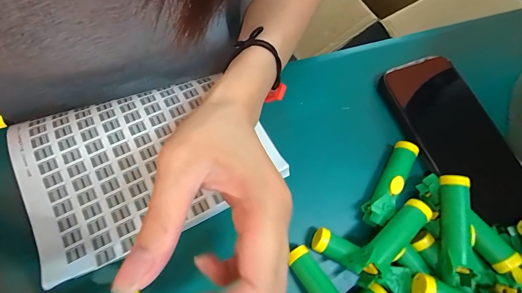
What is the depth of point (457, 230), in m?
0.217
